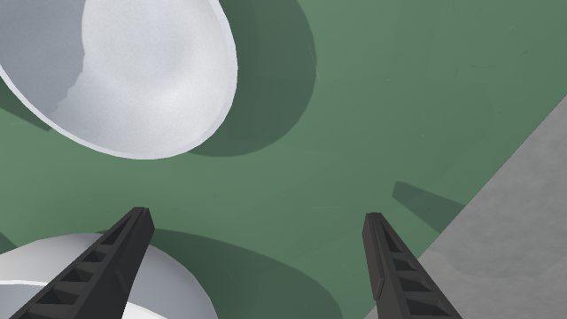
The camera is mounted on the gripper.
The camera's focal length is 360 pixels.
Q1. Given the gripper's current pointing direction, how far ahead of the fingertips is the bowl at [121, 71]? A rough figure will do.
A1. about 0.08 m

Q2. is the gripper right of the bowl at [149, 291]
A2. yes

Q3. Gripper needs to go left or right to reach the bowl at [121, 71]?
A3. left

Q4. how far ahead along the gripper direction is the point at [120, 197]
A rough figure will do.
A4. about 0.08 m

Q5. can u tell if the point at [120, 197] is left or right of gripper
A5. left

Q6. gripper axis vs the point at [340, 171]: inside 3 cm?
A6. no

